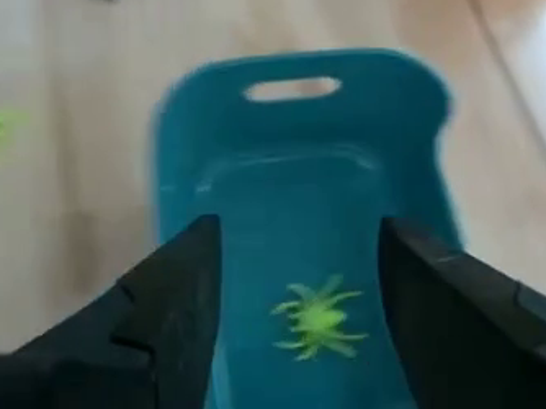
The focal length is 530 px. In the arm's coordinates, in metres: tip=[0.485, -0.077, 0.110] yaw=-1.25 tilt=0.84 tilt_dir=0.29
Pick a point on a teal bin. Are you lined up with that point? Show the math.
Teal bin: at (303, 166)
Where the gripper would land if lowered vertically: (280, 328)
Error right in the picture ≈ 0.010 m
Error up in the picture ≈ 0.065 m
Picture right, in the arm's axes = (cos(yaw), sin(yaw)) = (cos(-1.25), sin(-1.25)) = (0.315, -0.949)
Picture up, in the arm's axes = (-sin(yaw), cos(yaw)) = (0.949, 0.315)
Move = error right × picture right + error up × picture up = 0.010 × (0.315, -0.949) + 0.065 × (0.949, 0.315) = (0.065, 0.011) m
Target = tip + move = (0.485, -0.077) + (0.065, 0.011) = (0.550, -0.066) m
Distance to move = √(0.065² + 0.011²) = 0.066 m
Lined up (within 0.02 m)? 0.066 ≥ 0.02, so no
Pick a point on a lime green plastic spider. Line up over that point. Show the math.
Lime green plastic spider: at (317, 319)
Where the gripper would land if lowered vertically: (280, 328)
Error right in the picture ≈ 0.015 m
Error up in the picture ≈ 0.003 m
Picture right, in the arm's axes = (cos(yaw), sin(yaw)) = (cos(-1.25), sin(-1.25)) = (0.315, -0.949)
Picture up, in the arm's axes = (-sin(yaw), cos(yaw)) = (0.949, 0.315)
Move = error right × picture right + error up × picture up = 0.015 × (0.315, -0.949) + 0.003 × (0.949, 0.315) = (0.008, -0.013) m
Target = tip + move = (0.485, -0.077) + (0.008, -0.013) = (0.493, -0.090) m
Distance to move = √(0.008² + (-0.013)²) = 0.015 m
Lined up already (within 0.02 m)? 0.015 < 0.02, so yes
